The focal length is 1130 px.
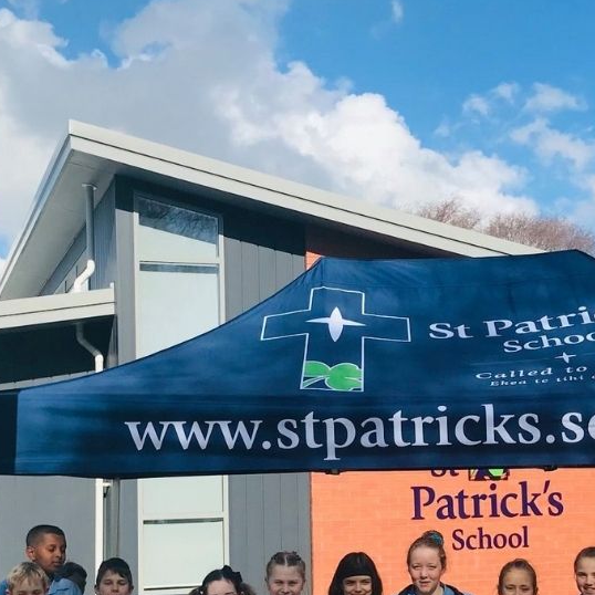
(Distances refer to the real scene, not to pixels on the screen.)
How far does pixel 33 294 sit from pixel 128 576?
52.9 feet

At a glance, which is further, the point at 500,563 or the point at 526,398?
the point at 500,563

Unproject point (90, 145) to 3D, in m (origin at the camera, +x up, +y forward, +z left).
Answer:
(1.60, 12.55, 2.19)

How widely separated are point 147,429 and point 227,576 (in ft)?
2.64

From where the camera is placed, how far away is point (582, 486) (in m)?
13.6

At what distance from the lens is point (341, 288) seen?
6.35 m

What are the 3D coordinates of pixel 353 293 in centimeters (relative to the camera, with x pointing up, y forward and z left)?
(2, 630, -31)

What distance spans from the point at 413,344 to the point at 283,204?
715 centimetres

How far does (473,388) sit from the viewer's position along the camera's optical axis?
17.6 feet

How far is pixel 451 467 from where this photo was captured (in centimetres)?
518

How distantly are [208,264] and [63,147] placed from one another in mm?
2006

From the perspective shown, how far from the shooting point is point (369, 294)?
6.30 metres

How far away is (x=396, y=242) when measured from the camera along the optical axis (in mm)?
13459

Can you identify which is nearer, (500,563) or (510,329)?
(510,329)

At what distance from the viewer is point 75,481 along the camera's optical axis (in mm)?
13362

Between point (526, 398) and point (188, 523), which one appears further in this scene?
point (188, 523)

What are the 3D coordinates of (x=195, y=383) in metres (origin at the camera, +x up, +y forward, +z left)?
(-0.42, 5.50, 0.49)

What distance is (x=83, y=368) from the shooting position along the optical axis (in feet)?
44.8

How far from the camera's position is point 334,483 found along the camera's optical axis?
42.1ft

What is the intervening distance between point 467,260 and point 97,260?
8.41 m

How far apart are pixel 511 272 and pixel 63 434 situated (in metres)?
2.70
